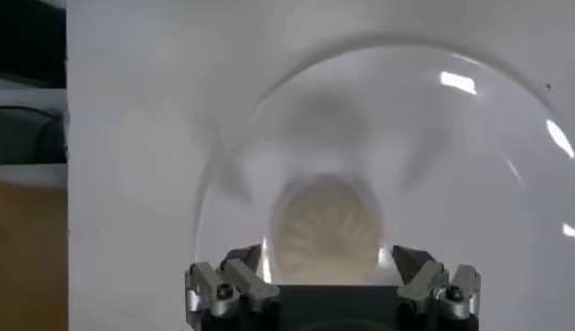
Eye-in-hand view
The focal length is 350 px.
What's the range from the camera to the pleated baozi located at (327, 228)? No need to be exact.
It's roughly 11 inches from the lens.

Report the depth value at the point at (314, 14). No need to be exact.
Roughly 11 inches.

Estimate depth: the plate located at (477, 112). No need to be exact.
Approximately 11 inches.

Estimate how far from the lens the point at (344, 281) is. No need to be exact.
That's 11 inches.

